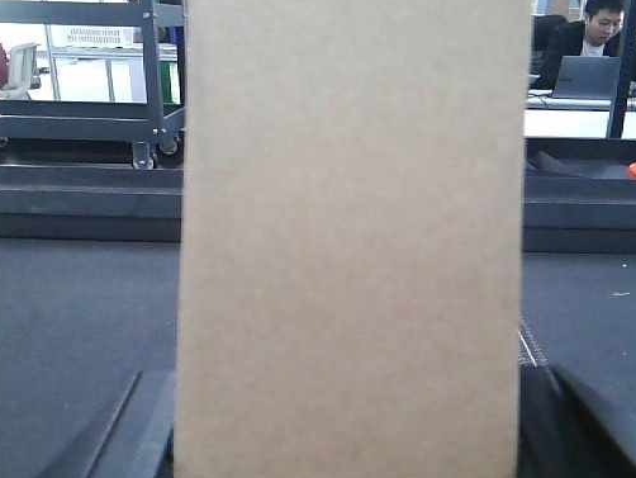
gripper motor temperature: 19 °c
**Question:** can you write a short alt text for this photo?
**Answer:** a plain brown package fills the middle of the view above a dark surface, with an office-like area behind.

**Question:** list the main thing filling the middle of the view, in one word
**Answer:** package

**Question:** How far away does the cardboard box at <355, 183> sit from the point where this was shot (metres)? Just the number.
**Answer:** 0.091

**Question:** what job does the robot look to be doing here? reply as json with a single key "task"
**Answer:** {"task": "handling a package"}

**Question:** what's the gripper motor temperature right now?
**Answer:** the gripper motor is at 19 °c.

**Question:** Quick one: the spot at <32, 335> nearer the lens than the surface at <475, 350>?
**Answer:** no

